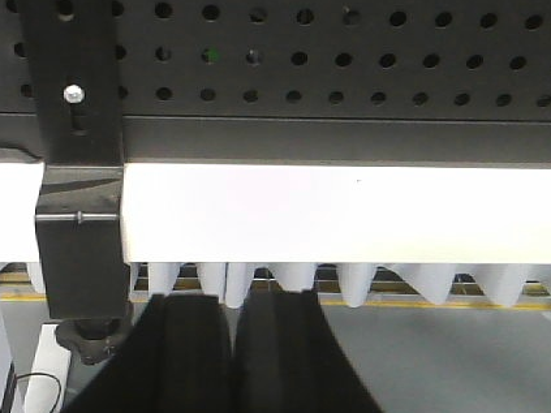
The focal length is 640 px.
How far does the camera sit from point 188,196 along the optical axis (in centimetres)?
25.0

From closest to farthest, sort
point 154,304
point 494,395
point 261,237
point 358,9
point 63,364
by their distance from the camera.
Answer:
point 154,304 < point 358,9 < point 261,237 < point 63,364 < point 494,395

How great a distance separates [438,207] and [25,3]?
17.2cm

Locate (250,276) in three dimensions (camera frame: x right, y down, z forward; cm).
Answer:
(-5.0, 14.0, 128.8)

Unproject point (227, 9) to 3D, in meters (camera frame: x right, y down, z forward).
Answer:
(-0.017, -0.069, 0.221)

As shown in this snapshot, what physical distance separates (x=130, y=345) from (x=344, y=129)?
17.9 centimetres

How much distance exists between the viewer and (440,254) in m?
0.262

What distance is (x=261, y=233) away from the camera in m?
0.250

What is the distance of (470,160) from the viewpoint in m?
0.274

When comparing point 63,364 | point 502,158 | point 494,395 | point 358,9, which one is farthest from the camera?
point 494,395

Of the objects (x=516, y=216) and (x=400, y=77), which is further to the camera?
(x=516, y=216)

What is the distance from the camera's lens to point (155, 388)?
0.268ft

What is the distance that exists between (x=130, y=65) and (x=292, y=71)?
6.0 centimetres

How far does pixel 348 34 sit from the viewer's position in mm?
231

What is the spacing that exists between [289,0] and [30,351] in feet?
3.647

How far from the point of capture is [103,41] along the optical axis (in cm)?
21.8

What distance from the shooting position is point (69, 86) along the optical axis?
22.5 cm

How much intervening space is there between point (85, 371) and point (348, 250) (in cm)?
101.6

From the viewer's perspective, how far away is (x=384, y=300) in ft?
4.492

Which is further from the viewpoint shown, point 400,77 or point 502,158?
point 502,158

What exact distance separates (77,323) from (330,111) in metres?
0.141

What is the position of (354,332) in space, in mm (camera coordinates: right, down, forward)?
(157, 251, 1310)

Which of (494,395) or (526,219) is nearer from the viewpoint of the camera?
(526,219)
